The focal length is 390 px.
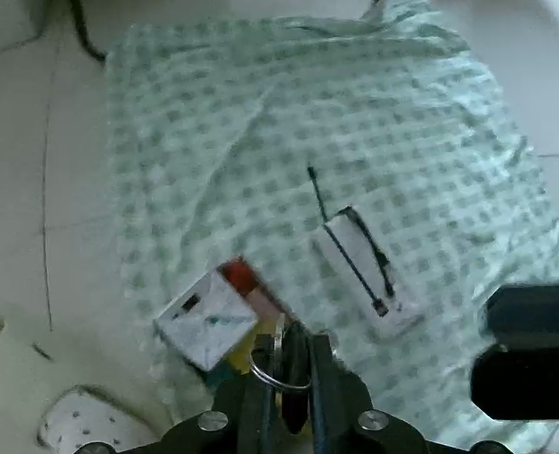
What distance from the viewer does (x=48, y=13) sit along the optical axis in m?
0.49

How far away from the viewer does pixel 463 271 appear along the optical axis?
0.43 meters

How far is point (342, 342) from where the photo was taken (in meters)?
0.38

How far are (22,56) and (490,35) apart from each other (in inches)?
32.33

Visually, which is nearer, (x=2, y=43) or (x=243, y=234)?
(x=243, y=234)

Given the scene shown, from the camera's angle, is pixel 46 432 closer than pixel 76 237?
Yes

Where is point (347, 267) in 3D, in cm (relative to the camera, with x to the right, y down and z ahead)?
(7.0, 4.1, 39.5)

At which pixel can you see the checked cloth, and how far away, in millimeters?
(354, 121), 472 millimeters

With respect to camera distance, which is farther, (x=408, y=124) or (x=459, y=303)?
(x=408, y=124)

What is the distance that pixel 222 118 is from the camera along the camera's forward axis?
17.54 inches

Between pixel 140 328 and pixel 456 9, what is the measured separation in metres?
0.77

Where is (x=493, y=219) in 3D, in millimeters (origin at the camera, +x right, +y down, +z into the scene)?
(279, -13, 455)

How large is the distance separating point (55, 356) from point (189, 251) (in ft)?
0.56

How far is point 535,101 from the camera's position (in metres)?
0.56

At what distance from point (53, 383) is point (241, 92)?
1.239 feet

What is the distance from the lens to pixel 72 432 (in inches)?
8.81

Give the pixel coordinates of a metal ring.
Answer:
(272, 374)

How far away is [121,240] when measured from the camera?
0.39 meters

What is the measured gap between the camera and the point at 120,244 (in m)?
0.39
